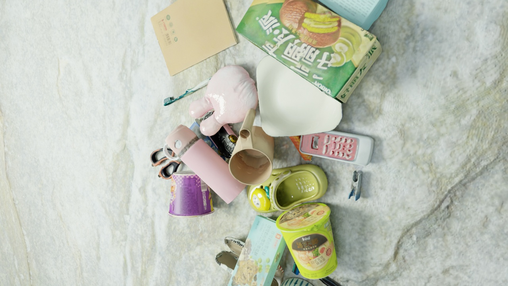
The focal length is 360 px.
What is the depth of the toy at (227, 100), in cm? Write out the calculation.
Edge pixels: (200, 129), (253, 79)
Physical size across the view ≈ 15.5 cm
Apparent size = √((253 − 200)² + (129 − 79)²) = 73 px
Distance from the camera = focal length × physical size ÷ apparent size = 360 × 15.5 ÷ 73 = 76.4 cm
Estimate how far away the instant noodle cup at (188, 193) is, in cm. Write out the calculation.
Edge pixels: (191, 171), (191, 216)
Physical size across the view ≈ 10.9 cm
Apparent size = 216 − 171 = 45 px
Distance from the camera = focal length × physical size ÷ apparent size = 360 × 10.9 ÷ 45 = 87.2 cm
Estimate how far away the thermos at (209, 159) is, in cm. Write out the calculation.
Edge pixels: (168, 134), (240, 193)
Physical size across the view ≈ 20.5 cm
Apparent size = √((240 − 168)² + (193 − 134)²) = 93 px
Distance from the camera = focal length × physical size ÷ apparent size = 360 × 20.5 ÷ 93 = 79.4 cm
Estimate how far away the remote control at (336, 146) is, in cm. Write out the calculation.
Edge pixels: (300, 140), (372, 152)
Physical size across the view ≈ 13.9 cm
Apparent size = √((372 − 300)² + (152 − 140)²) = 73 px
Distance from the camera = focal length × physical size ÷ apparent size = 360 × 13.9 ÷ 73 = 68.5 cm
